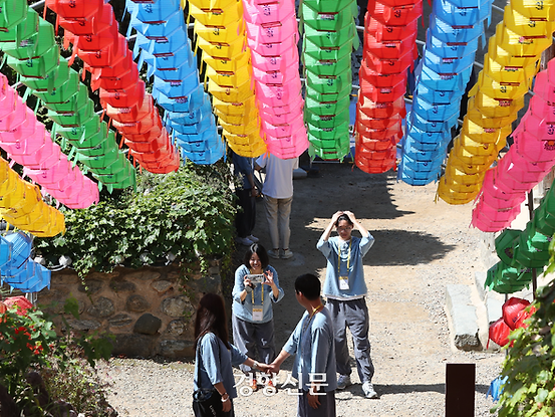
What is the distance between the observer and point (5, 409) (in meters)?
6.45

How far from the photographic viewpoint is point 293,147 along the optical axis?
32.9 feet

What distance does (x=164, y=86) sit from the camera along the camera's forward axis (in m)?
8.74

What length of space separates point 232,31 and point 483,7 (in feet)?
4.25

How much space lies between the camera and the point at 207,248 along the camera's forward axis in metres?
13.6

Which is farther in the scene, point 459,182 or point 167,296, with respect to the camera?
point 167,296

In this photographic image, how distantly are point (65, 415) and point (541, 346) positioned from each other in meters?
2.82

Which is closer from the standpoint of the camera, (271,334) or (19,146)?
(19,146)

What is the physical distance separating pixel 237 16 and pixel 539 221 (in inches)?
86.4

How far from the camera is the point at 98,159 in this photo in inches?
386

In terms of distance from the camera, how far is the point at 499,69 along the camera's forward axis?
800 cm

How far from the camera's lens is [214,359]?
820cm

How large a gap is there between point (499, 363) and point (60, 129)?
19.0ft

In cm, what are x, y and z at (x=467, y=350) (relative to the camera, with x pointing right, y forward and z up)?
(180, 1409, -134)

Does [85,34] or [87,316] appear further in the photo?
[87,316]

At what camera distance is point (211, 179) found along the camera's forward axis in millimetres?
15181

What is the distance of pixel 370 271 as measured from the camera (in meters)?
18.0

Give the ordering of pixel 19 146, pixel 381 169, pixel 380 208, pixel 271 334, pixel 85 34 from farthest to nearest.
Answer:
pixel 380 208
pixel 271 334
pixel 381 169
pixel 19 146
pixel 85 34

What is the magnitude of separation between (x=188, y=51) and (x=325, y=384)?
2051mm

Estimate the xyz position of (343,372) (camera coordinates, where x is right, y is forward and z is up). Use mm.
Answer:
(545, 12226, -1346)

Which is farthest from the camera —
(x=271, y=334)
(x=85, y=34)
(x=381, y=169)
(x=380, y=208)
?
(x=380, y=208)

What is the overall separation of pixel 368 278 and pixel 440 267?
3.46 feet

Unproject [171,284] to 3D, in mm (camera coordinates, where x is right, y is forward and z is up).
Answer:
(-985, 13753, -706)
